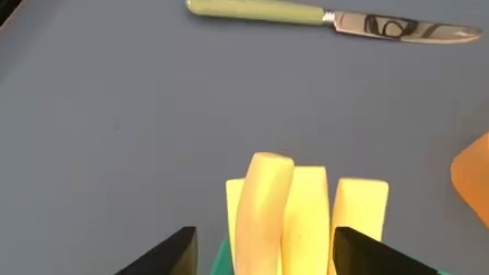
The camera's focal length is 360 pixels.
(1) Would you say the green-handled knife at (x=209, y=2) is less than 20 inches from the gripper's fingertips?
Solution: yep
